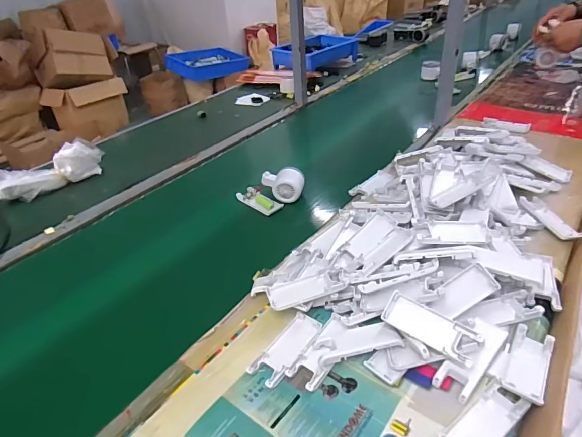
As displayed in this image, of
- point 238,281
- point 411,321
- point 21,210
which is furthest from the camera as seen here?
point 21,210

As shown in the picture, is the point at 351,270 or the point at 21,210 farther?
the point at 21,210

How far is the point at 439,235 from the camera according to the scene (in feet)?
1.789

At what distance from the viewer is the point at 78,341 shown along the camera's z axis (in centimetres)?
55.7

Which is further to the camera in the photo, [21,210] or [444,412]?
[21,210]

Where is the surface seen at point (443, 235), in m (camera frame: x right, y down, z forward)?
(0.208, 0.023, 0.549)

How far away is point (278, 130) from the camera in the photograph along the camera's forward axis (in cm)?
121.6

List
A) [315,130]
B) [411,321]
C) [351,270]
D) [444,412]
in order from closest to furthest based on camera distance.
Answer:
[444,412] → [411,321] → [351,270] → [315,130]

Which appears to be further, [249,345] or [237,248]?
[237,248]

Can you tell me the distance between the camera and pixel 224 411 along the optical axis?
439 mm

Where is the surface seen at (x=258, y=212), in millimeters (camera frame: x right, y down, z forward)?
(-62, -12, 777)

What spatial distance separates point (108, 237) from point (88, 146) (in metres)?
0.252

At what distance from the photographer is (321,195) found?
1368 millimetres

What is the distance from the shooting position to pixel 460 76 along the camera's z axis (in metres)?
1.392

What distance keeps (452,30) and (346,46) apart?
2.429ft

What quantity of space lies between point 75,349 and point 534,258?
26.15 inches

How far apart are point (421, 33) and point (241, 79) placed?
0.913m

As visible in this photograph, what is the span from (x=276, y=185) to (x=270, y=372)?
15.58 inches

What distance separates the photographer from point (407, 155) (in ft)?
2.724

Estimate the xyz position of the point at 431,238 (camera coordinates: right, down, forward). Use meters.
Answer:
(0.190, 0.027, 0.543)

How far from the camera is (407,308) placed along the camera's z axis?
48.2 cm

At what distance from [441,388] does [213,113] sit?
100.8 centimetres

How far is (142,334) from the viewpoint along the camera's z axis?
0.628 m
